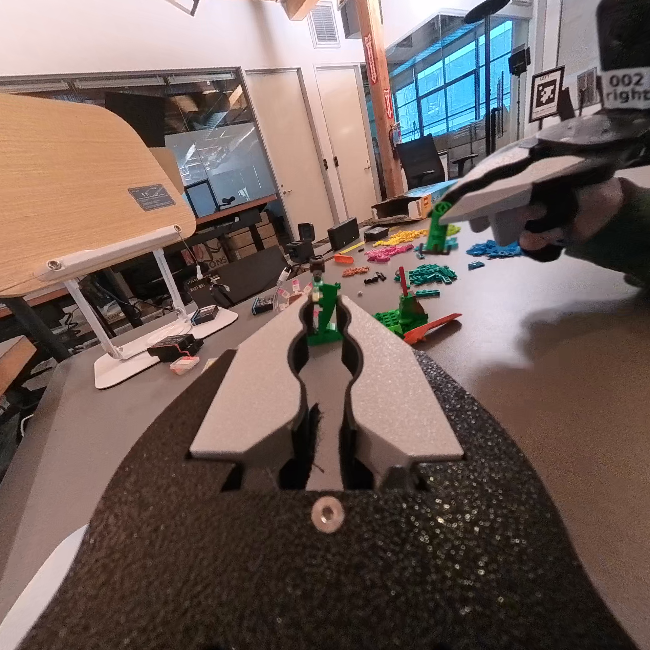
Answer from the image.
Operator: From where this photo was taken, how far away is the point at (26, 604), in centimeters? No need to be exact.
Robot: 15 centimetres.
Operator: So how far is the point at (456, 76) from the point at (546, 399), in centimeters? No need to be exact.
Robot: 671 centimetres.
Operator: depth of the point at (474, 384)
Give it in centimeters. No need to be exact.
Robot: 21 centimetres.
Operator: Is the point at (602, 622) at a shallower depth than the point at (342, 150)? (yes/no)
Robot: Yes.
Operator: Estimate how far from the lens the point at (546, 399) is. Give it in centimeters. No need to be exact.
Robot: 18 centimetres.
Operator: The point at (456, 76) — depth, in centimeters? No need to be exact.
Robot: 477 centimetres.
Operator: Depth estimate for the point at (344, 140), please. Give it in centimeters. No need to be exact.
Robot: 469 centimetres.
